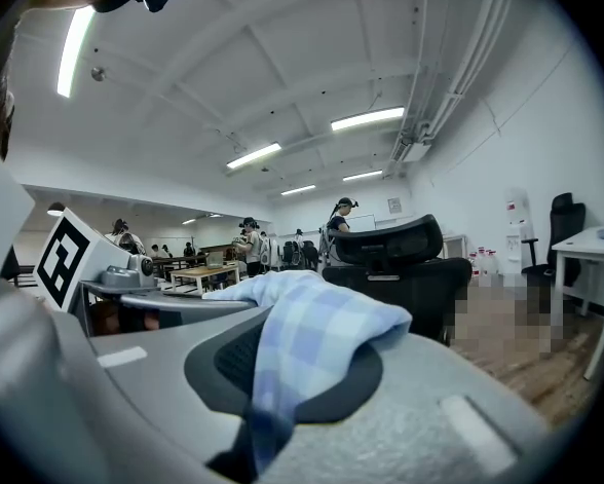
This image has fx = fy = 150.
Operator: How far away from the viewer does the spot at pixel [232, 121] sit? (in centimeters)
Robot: Estimated at 236.0 centimeters.
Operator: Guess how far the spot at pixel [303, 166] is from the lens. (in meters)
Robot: The camera is 4.471 meters from the spot at pixel [303, 166].
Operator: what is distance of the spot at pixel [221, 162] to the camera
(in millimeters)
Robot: Close to 3553 millimeters.
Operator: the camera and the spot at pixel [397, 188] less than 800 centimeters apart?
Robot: Yes.
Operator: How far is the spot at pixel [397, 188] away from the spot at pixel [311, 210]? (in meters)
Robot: Around 3.141 meters, point to point.
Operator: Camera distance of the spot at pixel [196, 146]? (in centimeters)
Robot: 269.2 centimeters.
